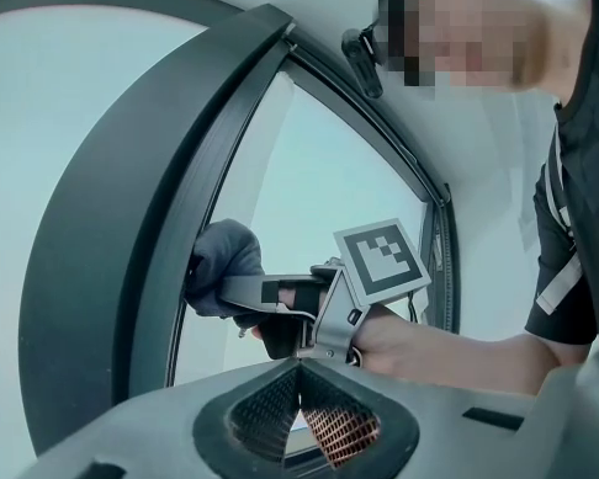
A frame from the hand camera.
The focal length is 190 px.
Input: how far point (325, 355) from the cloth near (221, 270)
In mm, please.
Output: ~127 mm
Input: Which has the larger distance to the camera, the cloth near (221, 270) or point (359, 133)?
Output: point (359, 133)
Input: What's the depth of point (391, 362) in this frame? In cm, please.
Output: ~12.7 cm
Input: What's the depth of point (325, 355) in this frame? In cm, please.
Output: ~13.0 cm
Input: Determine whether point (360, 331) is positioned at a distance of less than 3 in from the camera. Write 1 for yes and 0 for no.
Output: 0
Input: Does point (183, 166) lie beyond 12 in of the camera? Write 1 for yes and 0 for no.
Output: 0
